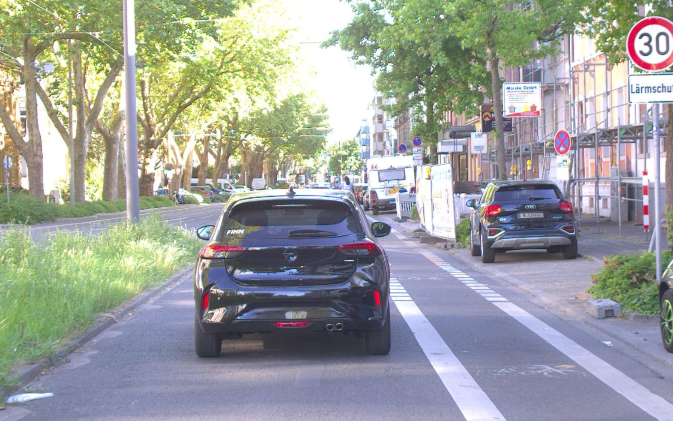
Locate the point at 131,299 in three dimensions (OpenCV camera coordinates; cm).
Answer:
(-236, 101, 1689)

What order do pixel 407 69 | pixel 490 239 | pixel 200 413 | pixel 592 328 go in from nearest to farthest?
1. pixel 200 413
2. pixel 592 328
3. pixel 490 239
4. pixel 407 69

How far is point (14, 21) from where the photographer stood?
65.0m

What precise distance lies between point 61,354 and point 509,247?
1611 centimetres

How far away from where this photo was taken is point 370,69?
5626 cm

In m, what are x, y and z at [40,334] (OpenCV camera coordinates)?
(-2.45, 1.02, 12.15)

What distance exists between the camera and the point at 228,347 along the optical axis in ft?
40.5

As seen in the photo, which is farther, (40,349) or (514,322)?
(514,322)

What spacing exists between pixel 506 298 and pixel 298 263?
7.79m

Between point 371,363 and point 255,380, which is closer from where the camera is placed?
point 255,380

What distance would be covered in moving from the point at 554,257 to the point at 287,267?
1712 cm

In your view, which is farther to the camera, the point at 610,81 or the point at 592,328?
the point at 610,81

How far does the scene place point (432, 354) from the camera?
13047 mm

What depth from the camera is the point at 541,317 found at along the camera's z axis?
16498 mm

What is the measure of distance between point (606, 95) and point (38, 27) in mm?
31884

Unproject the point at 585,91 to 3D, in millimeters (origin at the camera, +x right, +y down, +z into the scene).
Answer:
(8391, -3974, 49314)

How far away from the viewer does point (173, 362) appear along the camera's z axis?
12.5 m

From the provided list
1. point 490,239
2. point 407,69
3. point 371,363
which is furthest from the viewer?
point 407,69

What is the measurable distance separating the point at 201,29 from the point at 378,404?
2343 inches

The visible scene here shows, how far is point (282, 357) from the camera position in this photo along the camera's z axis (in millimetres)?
12777

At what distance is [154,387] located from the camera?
35.9ft

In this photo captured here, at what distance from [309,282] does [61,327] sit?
2.44 meters

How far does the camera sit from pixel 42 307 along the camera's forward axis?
13163mm
